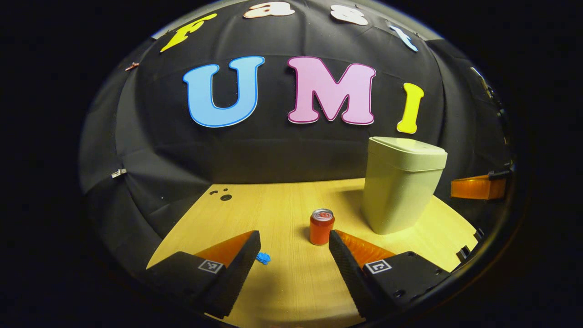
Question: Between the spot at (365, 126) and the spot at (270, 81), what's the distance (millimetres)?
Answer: approx 435 mm

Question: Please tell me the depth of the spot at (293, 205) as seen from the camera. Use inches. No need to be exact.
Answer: 22 in from the camera.

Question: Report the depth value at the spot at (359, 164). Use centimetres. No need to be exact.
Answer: Maybe 64 cm.

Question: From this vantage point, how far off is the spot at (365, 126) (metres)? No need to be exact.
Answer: 0.54 m.

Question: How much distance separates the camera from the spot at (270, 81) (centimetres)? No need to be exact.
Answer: About 44 cm from the camera.

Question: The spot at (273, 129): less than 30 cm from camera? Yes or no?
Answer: no

